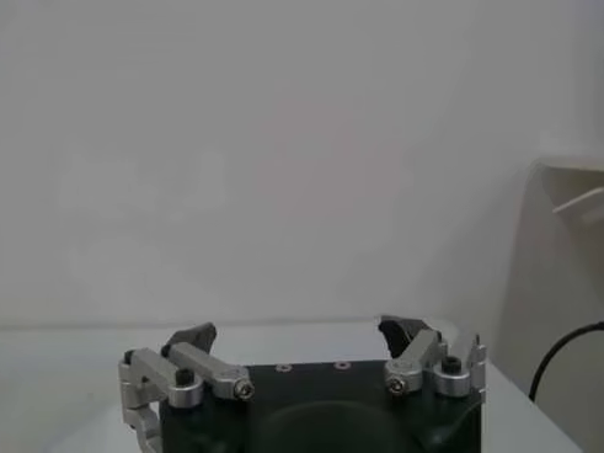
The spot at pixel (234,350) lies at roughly 47 centimetres from the camera.
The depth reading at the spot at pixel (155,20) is 47 centimetres.
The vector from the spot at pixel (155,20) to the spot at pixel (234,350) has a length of 40 centimetres.
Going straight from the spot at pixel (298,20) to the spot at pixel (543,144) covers 34 centimetres.
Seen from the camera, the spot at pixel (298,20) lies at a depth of 47 centimetres.
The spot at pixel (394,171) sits 52 centimetres from the camera.
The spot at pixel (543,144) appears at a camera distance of 52 centimetres.
